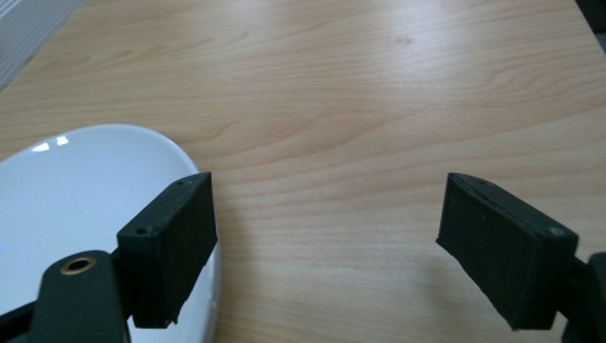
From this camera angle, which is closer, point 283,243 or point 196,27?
point 283,243

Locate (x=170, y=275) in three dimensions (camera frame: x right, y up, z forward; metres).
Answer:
(-0.030, -0.023, 0.070)

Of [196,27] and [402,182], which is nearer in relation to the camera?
[402,182]

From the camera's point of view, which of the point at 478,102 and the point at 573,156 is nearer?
the point at 573,156

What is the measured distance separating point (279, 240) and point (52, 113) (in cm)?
24.3

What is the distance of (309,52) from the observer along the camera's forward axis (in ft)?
0.711

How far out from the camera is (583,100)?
144 mm

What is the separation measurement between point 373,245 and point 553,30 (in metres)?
0.160

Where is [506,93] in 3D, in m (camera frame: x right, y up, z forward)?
(0.104, 0.040, 0.157)

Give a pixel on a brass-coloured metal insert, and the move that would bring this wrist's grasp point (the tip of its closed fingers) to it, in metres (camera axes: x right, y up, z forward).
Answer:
(77, 266), offset (-0.055, -0.013, -0.049)

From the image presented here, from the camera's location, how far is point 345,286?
127 millimetres

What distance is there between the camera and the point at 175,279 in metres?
0.072

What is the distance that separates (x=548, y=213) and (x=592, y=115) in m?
0.057

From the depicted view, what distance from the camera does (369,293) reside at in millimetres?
123

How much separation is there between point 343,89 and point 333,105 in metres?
0.014

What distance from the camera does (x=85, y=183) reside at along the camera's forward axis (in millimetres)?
188

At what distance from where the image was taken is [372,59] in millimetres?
197

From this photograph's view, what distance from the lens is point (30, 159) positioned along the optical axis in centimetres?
19.4
